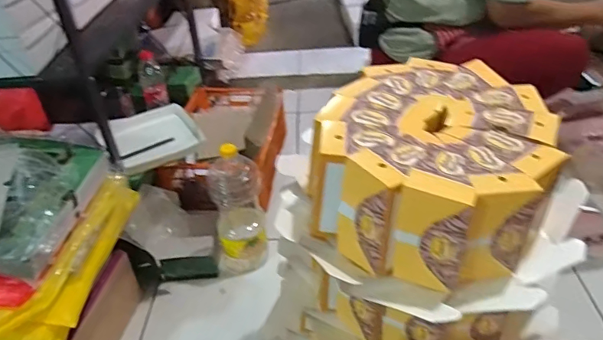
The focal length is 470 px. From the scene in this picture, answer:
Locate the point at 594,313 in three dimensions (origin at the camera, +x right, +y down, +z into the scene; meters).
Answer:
(0.568, 0.279, 0.915)

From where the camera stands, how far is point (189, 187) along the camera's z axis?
45.87 inches

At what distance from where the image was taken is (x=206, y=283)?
1.036m

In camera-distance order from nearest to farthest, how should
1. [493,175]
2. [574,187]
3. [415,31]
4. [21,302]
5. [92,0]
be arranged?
[493,175] < [574,187] < [21,302] < [92,0] < [415,31]

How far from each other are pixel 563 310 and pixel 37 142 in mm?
1088

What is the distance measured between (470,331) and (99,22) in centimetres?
99.3

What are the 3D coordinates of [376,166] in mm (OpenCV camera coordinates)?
(78, -4, 490)

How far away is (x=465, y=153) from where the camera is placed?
0.510 m

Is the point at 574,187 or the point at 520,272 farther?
the point at 574,187

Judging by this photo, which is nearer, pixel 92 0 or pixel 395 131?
pixel 395 131

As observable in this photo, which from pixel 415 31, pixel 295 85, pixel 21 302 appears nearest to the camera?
pixel 21 302

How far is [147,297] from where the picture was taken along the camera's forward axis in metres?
1.003

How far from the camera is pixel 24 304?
68.0 cm

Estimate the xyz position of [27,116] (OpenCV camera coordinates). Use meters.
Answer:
(-0.672, -0.130, 1.155)

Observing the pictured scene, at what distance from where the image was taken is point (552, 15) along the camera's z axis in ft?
3.695

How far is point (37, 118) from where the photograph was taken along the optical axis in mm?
1184

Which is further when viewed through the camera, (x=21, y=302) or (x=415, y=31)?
(x=415, y=31)

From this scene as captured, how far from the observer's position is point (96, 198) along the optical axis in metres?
0.863

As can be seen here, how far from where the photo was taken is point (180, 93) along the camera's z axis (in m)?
1.394

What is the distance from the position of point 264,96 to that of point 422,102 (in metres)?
0.721

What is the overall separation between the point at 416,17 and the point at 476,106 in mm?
680

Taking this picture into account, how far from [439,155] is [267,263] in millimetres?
635

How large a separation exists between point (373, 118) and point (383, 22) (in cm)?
79.5
